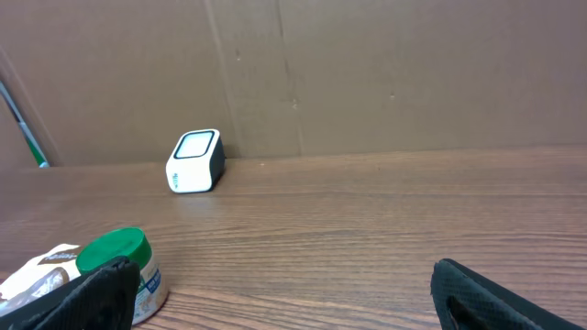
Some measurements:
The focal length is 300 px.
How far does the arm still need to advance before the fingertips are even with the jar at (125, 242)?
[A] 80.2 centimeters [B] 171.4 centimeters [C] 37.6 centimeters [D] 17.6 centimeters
D
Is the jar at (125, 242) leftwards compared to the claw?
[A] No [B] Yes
B
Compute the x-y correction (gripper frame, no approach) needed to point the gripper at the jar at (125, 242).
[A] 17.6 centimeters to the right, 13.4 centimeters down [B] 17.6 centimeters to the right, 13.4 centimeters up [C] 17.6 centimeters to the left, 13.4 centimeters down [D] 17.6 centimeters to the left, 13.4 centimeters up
C
